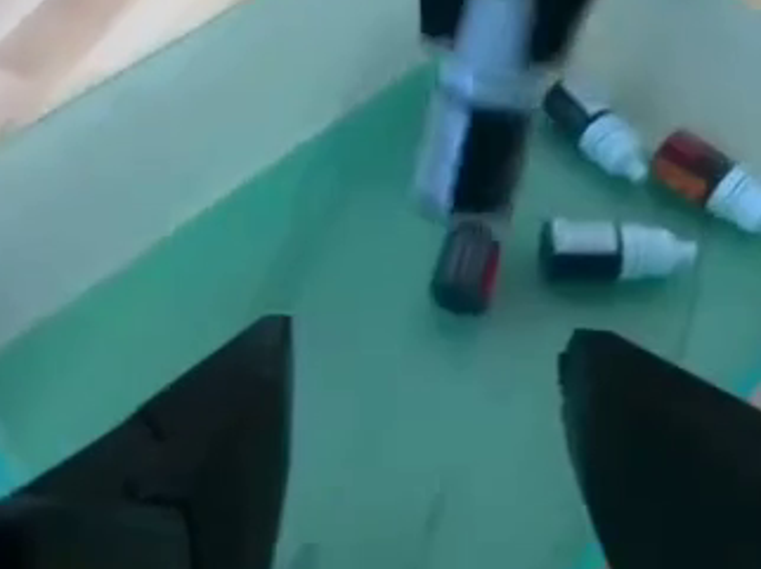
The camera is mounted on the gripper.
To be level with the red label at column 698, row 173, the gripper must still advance 153 millimeters.
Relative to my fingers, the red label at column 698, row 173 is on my right.
